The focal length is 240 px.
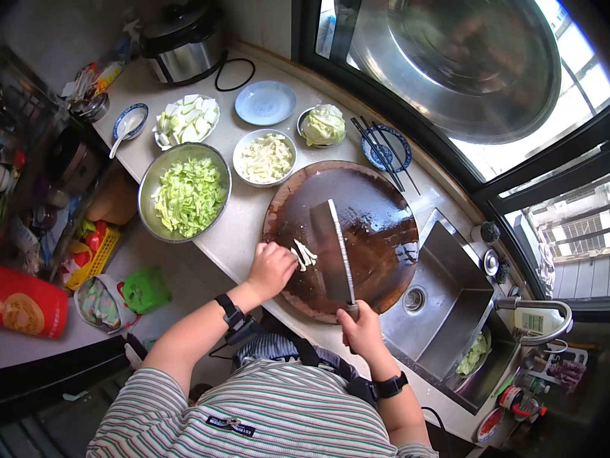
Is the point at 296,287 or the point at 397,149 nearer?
the point at 296,287

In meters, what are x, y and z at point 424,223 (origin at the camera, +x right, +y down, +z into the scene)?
(0.340, -0.018, 0.606)

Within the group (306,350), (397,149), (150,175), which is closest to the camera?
(306,350)

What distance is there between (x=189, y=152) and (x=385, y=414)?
0.734 metres

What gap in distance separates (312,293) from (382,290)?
16.8cm

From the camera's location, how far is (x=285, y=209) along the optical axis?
0.529 m

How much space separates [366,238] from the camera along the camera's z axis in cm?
53.7

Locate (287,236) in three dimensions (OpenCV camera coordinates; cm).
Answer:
(-3.9, 1.7, 51.9)

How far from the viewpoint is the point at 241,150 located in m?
0.544

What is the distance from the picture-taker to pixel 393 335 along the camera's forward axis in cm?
70.5

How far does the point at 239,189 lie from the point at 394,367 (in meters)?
0.532

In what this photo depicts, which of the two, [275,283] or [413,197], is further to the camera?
[413,197]

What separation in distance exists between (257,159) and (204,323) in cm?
38.6

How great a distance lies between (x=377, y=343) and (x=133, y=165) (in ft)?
2.555

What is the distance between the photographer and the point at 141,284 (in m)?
1.048

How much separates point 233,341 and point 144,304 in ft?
3.264

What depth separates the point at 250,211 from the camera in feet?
1.857

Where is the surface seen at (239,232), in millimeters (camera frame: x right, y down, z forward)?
(-158, 9, 553)

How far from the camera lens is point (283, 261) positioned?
17.31 inches

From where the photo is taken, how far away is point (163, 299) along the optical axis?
1.182 meters

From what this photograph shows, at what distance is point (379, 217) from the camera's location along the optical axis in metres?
0.546

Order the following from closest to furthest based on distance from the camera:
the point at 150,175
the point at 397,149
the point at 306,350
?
1. the point at 306,350
2. the point at 150,175
3. the point at 397,149

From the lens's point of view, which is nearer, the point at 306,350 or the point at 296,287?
the point at 306,350
